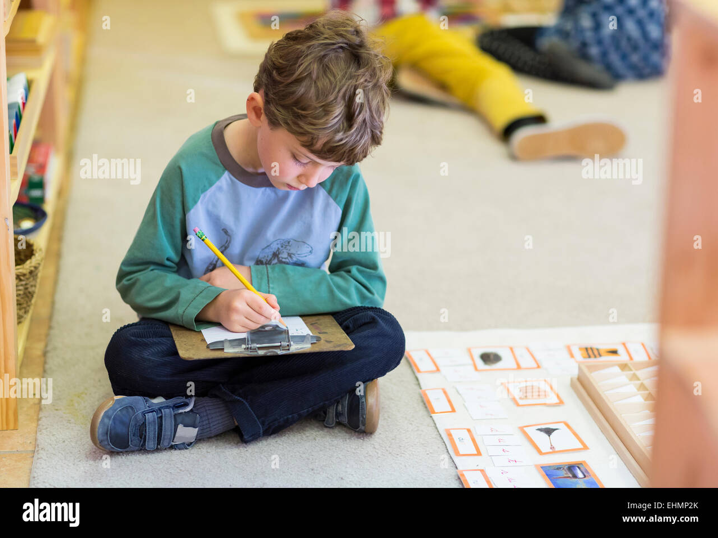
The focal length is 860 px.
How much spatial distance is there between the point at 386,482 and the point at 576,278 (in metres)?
0.78

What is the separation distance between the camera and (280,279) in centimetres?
125

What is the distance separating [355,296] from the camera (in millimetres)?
1282

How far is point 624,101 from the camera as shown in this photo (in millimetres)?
2801

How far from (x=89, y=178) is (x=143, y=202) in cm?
21

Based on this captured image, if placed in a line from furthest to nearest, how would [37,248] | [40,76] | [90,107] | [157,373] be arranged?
[90,107]
[40,76]
[37,248]
[157,373]

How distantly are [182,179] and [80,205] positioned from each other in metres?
0.89

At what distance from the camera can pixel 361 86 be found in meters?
1.09

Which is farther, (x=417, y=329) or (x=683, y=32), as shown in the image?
(x=417, y=329)

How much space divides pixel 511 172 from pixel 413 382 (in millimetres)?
1038

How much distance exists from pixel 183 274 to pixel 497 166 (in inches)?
48.6

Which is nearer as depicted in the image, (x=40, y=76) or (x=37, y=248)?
(x=37, y=248)

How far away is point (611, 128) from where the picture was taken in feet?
7.40

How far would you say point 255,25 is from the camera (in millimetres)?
3407

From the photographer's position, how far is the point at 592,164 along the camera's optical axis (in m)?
2.31

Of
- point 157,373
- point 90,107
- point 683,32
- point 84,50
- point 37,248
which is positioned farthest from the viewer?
point 84,50

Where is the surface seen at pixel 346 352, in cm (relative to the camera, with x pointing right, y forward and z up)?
(-2, 122, -12)

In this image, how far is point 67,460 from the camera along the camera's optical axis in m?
1.17

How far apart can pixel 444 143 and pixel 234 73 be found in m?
0.85

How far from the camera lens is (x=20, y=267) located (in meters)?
1.36

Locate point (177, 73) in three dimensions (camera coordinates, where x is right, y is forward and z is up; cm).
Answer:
(-61, 287, 65)

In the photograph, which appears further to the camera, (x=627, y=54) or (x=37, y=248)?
(x=627, y=54)

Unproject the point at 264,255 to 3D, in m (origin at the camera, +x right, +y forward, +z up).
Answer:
(-0.14, 1.28, 0.02)
